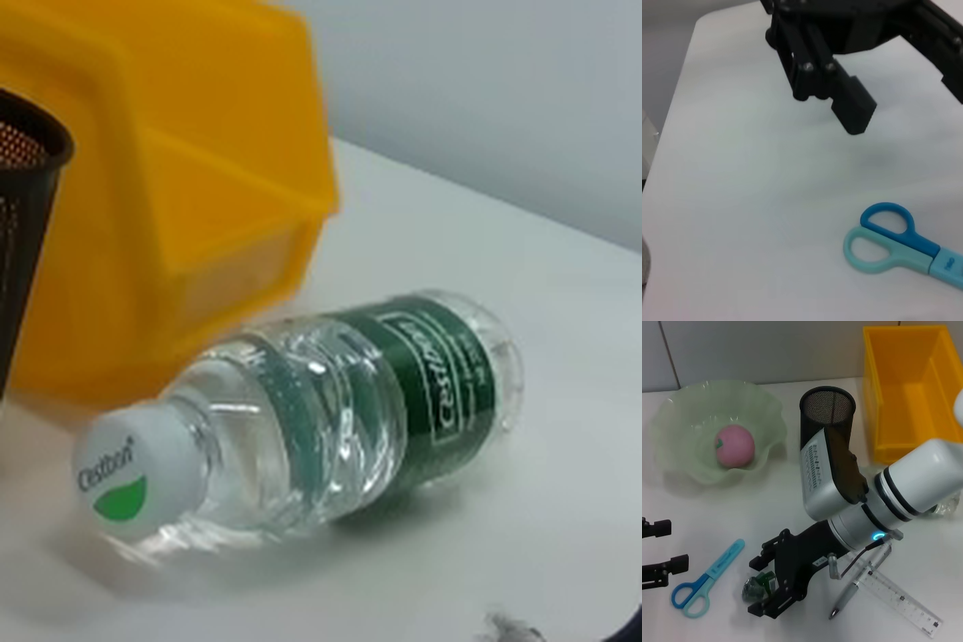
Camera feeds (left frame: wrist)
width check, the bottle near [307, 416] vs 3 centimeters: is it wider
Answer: yes
